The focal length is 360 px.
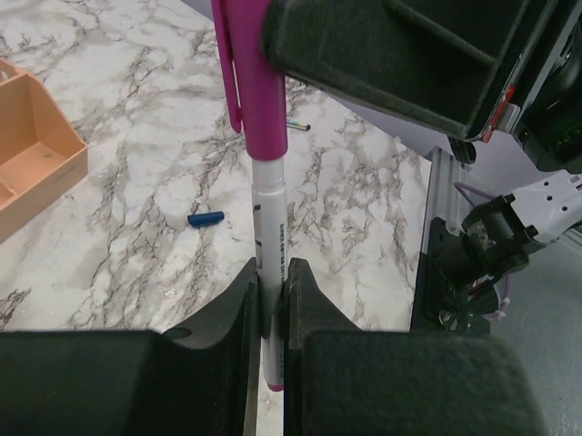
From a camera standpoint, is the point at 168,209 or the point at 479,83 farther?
the point at 168,209

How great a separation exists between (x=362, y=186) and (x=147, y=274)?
0.35 meters

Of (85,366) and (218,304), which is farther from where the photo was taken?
(218,304)

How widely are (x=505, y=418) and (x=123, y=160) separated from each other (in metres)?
0.45

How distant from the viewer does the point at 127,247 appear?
35.9cm

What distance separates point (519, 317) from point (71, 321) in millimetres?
602

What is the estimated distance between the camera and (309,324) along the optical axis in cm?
7.9

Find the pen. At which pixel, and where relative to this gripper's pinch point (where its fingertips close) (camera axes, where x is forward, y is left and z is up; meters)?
(269, 213), offset (-0.047, 0.000, 0.021)

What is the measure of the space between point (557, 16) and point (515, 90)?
0.02 m

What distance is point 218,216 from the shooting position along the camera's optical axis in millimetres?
415

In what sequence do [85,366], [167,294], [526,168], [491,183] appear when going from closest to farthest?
[85,366], [167,294], [526,168], [491,183]

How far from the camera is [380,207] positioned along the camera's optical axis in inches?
22.20

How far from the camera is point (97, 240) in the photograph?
13.80 inches

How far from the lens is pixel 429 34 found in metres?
0.10

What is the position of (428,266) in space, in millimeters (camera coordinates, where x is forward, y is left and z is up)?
(524, -198, -65)

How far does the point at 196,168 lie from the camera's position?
453mm

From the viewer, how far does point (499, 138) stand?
0.68m

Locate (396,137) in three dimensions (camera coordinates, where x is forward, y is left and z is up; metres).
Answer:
(0.714, -0.206, 0.171)
